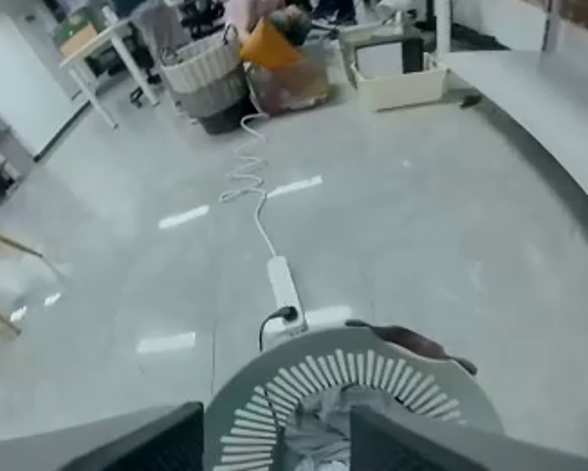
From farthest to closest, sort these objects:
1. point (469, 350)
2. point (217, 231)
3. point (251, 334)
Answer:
point (217, 231) > point (251, 334) > point (469, 350)

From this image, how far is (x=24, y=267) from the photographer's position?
1.257 metres

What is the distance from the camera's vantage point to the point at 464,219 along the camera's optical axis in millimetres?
689

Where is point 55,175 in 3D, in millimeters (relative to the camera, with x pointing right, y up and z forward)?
(-2378, 691, 2183)

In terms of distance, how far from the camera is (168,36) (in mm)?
1212

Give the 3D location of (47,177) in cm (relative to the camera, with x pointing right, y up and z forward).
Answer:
(-260.6, 72.1, 228.6)

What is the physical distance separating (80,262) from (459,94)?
1.884 metres

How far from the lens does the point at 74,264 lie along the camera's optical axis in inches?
41.78

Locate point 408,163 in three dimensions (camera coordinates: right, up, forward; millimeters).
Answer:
(378, 244, 877)

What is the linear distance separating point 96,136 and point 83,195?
135.7 cm

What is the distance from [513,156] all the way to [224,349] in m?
1.082

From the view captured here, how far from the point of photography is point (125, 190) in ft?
4.383

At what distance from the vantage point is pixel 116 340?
0.715 meters

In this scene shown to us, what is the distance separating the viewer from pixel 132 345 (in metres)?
0.688

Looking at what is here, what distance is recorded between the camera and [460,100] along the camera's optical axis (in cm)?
105.8

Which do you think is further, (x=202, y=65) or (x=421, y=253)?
(x=202, y=65)

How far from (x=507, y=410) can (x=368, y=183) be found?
0.704 metres

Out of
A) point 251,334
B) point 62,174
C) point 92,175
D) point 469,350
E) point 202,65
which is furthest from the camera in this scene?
point 62,174

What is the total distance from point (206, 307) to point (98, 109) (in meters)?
2.581

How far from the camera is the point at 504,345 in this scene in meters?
0.469

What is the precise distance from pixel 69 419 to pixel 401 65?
1855mm

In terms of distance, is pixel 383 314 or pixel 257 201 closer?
pixel 383 314

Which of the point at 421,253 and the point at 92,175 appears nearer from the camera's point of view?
the point at 421,253
